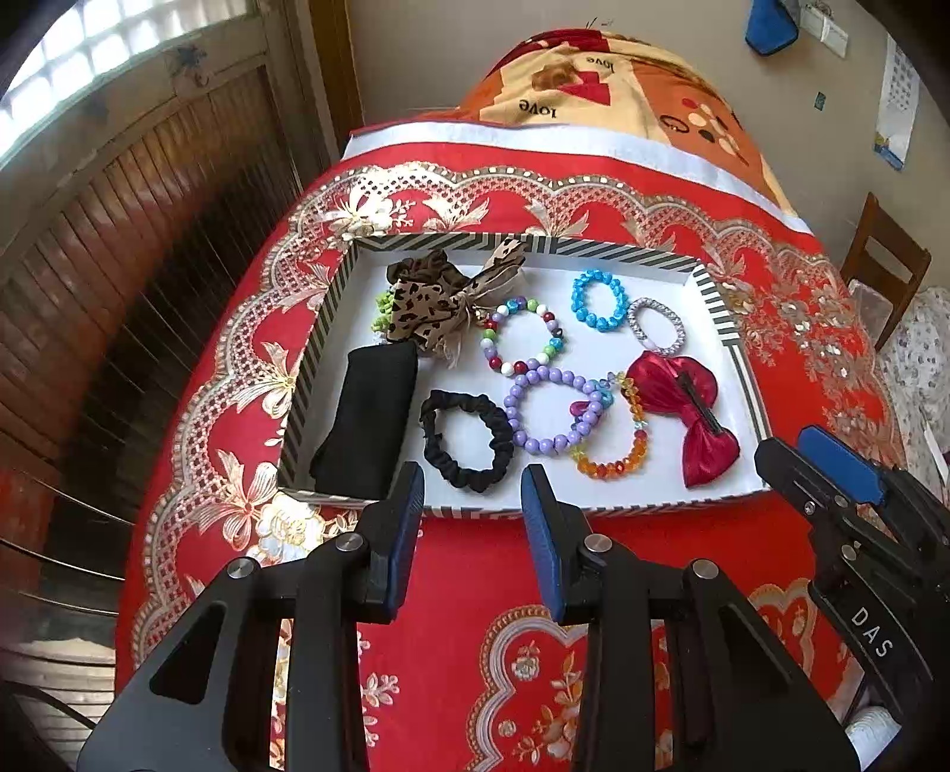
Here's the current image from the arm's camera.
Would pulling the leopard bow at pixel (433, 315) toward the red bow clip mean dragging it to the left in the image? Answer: no
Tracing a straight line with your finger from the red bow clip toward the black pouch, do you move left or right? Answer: left
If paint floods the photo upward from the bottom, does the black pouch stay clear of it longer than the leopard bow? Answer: no
